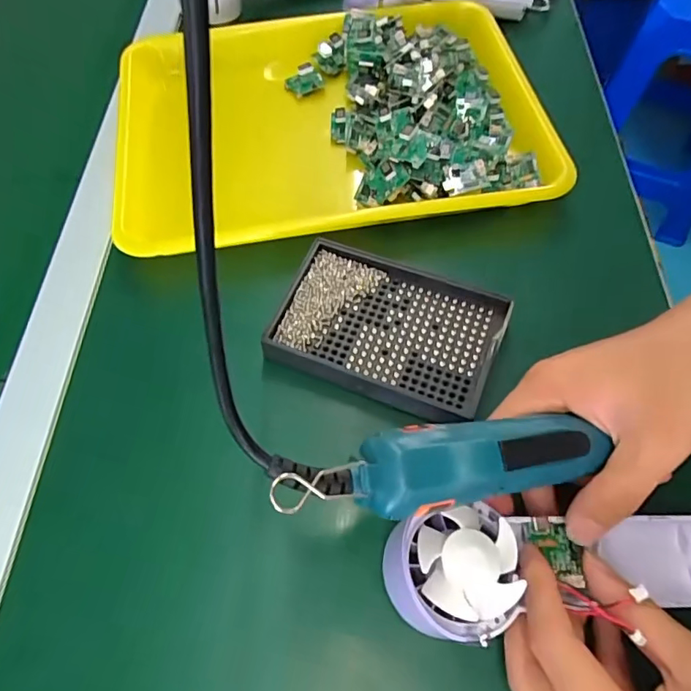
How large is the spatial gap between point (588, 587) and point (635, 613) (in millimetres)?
22

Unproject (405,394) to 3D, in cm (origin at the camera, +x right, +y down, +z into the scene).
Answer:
(3.5, 2.9, 29.8)

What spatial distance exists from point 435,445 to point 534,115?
31.8cm

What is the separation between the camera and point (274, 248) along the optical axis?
0.363 metres

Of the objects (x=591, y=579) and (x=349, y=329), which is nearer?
(x=591, y=579)

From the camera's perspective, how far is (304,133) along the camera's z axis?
0.427m

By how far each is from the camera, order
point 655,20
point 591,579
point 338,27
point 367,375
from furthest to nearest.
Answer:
point 655,20, point 338,27, point 367,375, point 591,579

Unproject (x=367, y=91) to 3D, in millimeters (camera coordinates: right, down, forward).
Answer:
(17, -206, 415)

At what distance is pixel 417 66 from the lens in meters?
0.434

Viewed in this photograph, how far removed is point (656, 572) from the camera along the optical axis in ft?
0.876

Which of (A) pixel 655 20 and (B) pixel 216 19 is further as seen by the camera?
(A) pixel 655 20

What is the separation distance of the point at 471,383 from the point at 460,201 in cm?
13.4

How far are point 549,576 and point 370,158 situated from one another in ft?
1.006

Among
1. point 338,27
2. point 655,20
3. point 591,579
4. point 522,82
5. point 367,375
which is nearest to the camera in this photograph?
point 591,579

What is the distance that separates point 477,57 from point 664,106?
3.581 feet

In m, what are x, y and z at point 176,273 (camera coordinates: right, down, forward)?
(-0.118, -0.050, 0.350)

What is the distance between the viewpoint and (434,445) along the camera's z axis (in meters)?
0.201

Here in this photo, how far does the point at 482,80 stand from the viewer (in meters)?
0.440

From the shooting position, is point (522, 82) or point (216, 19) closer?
point (522, 82)

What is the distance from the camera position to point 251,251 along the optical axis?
35.9 cm

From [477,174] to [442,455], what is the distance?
0.814 feet

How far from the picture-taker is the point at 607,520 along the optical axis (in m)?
0.237

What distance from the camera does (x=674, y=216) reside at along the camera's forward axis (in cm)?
120.9
